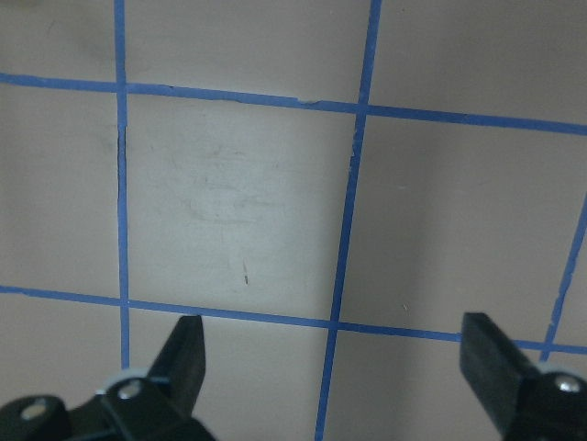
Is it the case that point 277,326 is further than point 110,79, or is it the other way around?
point 277,326

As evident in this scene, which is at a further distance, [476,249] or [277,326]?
[277,326]

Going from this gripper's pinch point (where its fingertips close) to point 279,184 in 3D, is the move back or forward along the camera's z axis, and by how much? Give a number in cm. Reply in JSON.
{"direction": "forward", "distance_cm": 28.3}

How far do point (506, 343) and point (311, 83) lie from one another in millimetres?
341

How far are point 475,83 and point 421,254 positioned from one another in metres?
0.177

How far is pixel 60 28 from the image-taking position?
411 millimetres

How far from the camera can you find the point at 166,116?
1.408 feet

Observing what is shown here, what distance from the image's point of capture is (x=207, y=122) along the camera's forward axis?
42.9 cm

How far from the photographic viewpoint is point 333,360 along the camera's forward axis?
49.5 cm

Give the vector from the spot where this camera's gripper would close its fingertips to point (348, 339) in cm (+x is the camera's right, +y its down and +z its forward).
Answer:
(4.2, 9.8, 32.8)

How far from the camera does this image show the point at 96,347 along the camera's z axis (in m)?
0.506

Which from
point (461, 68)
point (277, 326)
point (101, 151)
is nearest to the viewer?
point (461, 68)

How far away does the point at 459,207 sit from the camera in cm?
44.0

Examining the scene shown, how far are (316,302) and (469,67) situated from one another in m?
0.284

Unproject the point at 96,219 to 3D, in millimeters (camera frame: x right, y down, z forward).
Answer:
(-220, 0, 462)

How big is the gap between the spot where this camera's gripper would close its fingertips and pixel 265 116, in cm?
30.4

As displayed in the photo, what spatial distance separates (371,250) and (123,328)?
29.8 centimetres

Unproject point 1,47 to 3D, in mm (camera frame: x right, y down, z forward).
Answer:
(-294, -168, 418)

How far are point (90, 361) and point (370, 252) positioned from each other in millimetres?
356

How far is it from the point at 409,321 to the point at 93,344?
1.208 feet

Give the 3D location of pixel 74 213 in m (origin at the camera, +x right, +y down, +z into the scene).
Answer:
(-0.244, -0.006, 0.461)

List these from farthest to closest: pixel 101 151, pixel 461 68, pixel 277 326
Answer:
pixel 277 326
pixel 101 151
pixel 461 68

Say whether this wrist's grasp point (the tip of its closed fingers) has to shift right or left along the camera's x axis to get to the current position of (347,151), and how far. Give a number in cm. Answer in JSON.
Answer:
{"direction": "right", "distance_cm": 3.5}

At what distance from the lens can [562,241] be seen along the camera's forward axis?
44.4cm

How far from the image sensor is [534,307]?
18.32 inches

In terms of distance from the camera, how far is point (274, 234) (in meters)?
0.458

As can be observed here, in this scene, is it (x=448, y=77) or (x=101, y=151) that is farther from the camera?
(x=101, y=151)
